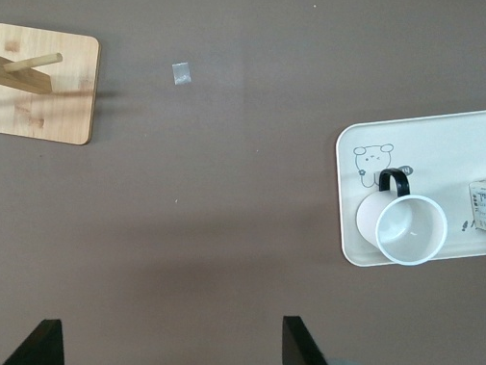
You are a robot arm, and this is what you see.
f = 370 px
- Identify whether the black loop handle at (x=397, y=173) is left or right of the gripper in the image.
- Right, as far as I can tell.
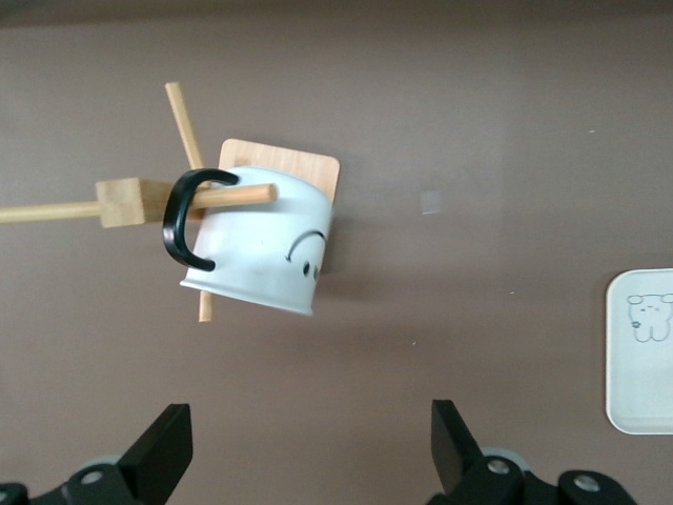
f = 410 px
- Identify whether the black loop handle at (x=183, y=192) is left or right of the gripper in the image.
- Left, as far as I can tell.
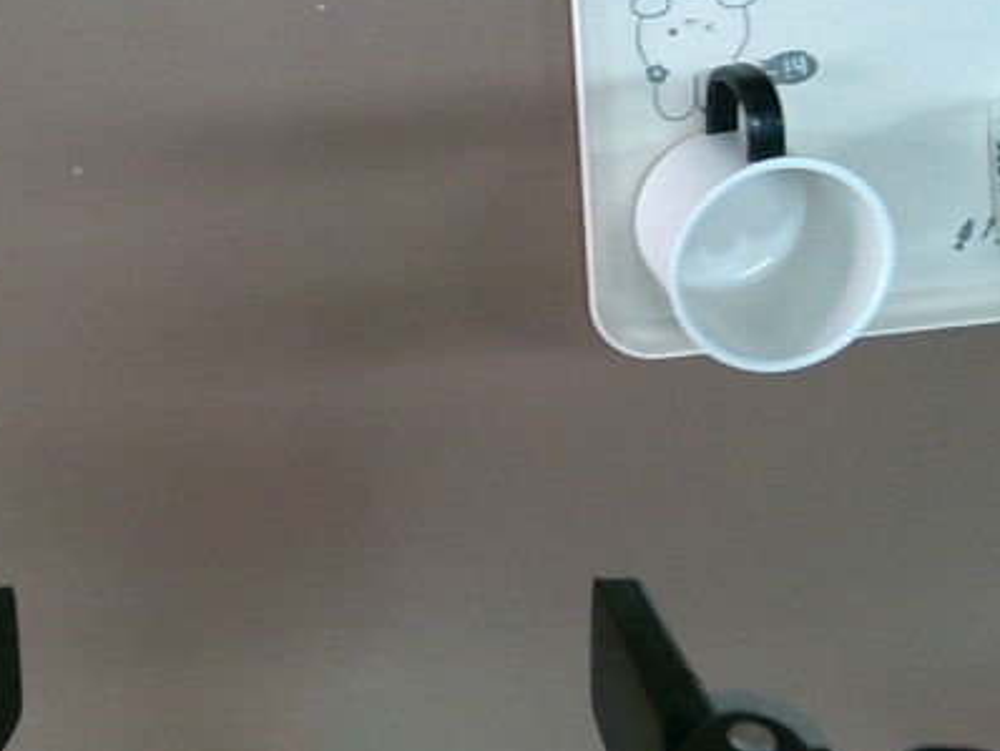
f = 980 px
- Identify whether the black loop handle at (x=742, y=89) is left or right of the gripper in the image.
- Right, as far as I can tell.
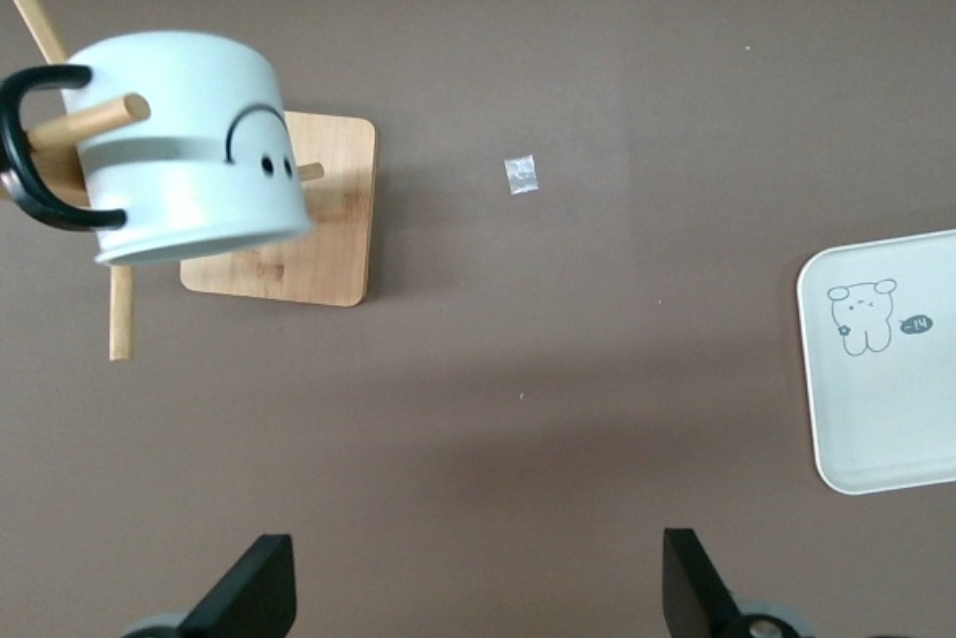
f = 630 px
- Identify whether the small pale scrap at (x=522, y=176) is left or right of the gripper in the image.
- Right, as far as I can tell.
